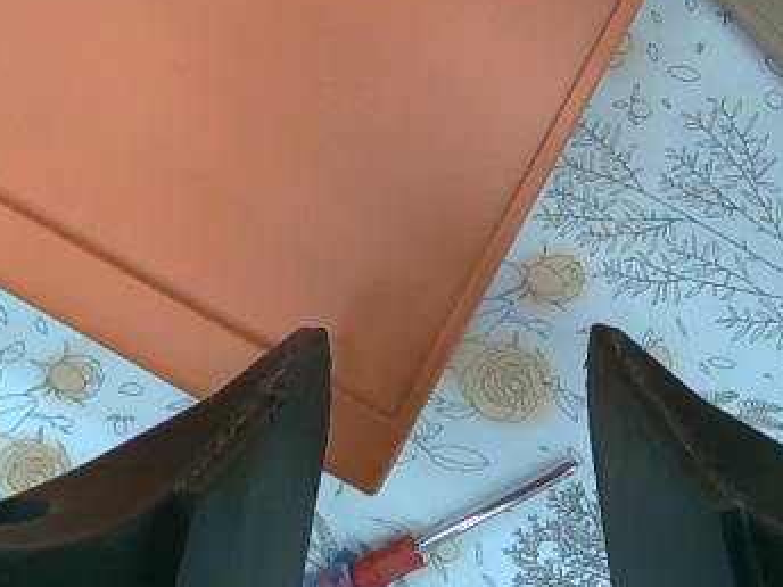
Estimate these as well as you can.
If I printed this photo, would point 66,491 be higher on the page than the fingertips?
no
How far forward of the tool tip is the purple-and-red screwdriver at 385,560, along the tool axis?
0.026 m
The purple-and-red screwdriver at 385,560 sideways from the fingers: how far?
left 0.025 m
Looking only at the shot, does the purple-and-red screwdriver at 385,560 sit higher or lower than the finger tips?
lower
